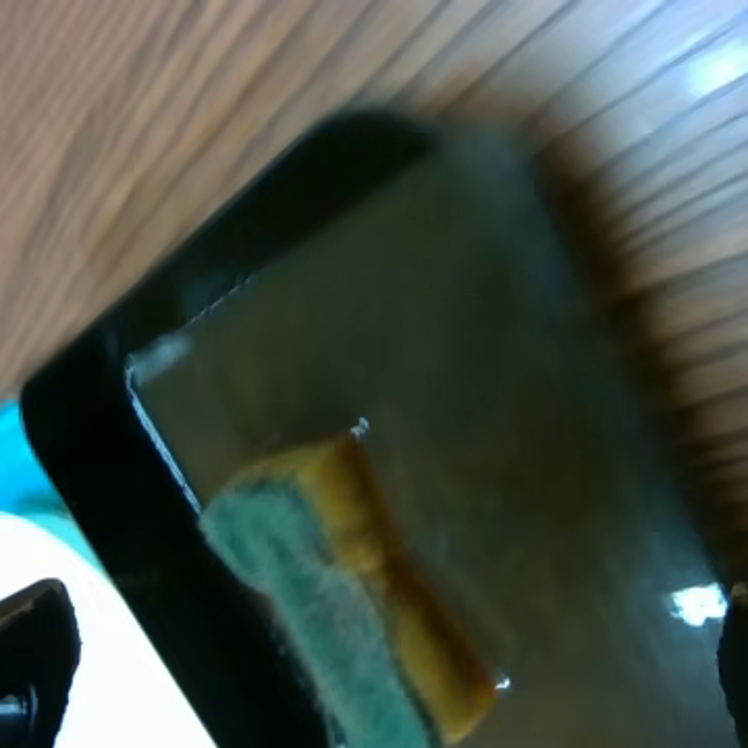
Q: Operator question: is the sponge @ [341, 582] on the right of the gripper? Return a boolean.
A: false
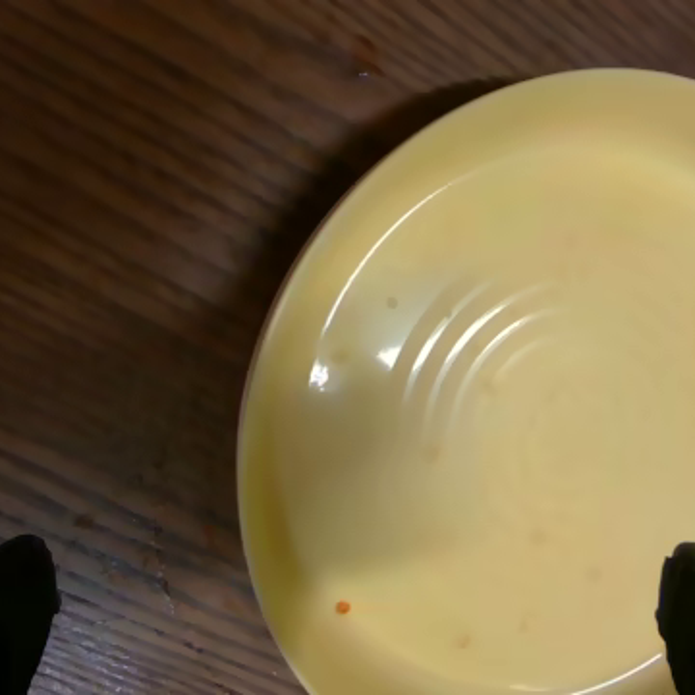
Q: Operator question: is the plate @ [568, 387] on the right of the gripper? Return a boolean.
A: true
